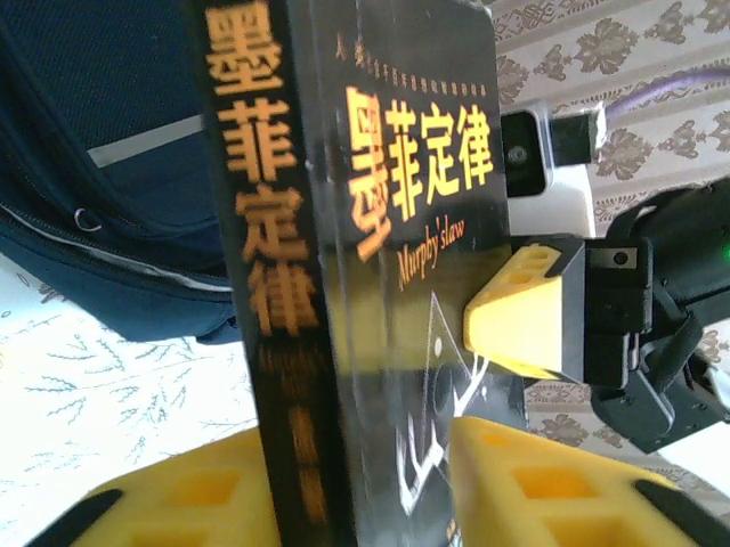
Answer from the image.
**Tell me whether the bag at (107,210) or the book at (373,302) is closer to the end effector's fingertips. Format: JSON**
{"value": "book"}

